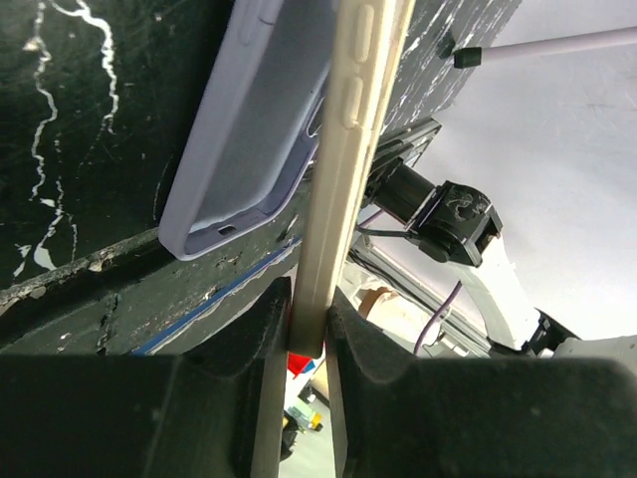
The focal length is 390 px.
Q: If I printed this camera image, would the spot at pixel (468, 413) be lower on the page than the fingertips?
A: yes
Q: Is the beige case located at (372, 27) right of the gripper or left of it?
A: right
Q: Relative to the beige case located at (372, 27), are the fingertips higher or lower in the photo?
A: lower
